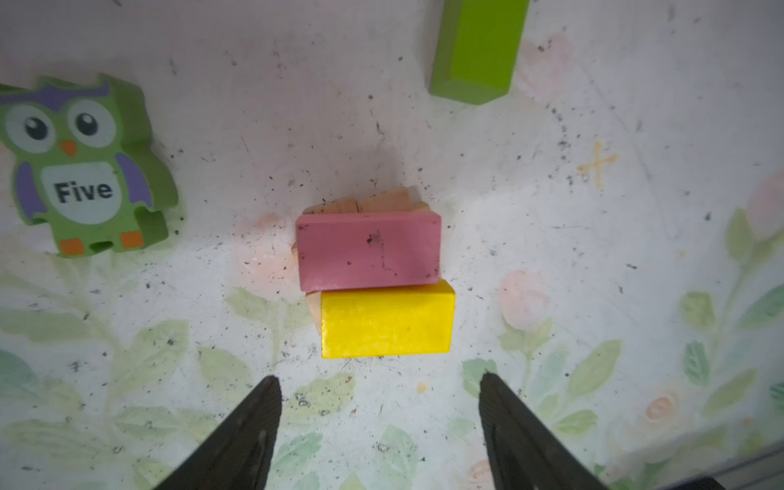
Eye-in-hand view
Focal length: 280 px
Straight-line distance, gripper fingertips to the lime-green bar at x=480, y=33?

about 14 cm

How far must I push the gripper forward so the fingertips line up with the crooked pink block at x=357, y=250?

about 4 cm

Teleop question: on the wrist feed, do I drive up or down to aim at the crooked pink block at x=357, y=250?

up

How far left or right should I steer the arm to line up with the crooked pink block at x=357, y=250?

1 cm left

With 2 cm more along my pointing direction, would I still be short of the yellow block at x=379, y=320? (yes/no)

yes

